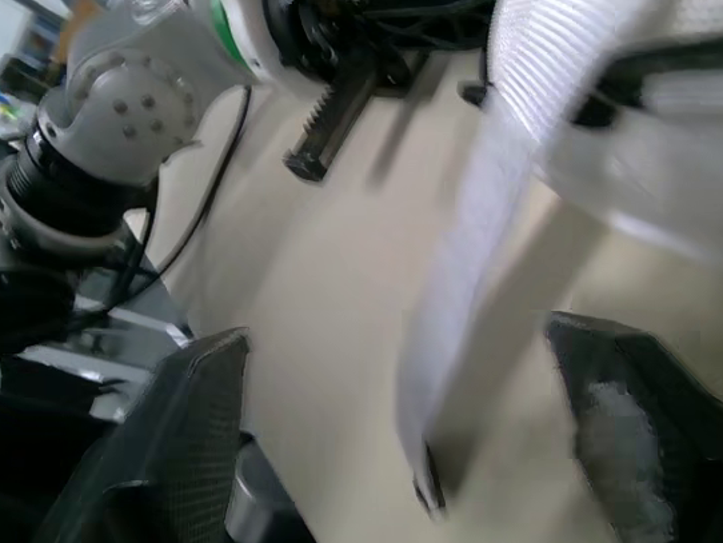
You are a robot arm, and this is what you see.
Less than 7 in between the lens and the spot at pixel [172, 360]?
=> Yep.
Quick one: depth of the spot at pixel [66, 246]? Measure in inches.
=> Approximately 9.8 in.
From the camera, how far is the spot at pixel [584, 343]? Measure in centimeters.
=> Approximately 8.9 cm.
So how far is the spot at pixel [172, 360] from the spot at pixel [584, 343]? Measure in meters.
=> Approximately 0.068 m.
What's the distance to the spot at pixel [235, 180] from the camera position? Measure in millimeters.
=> Approximately 312 mm.
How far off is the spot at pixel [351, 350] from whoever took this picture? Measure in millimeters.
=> Approximately 183 mm.
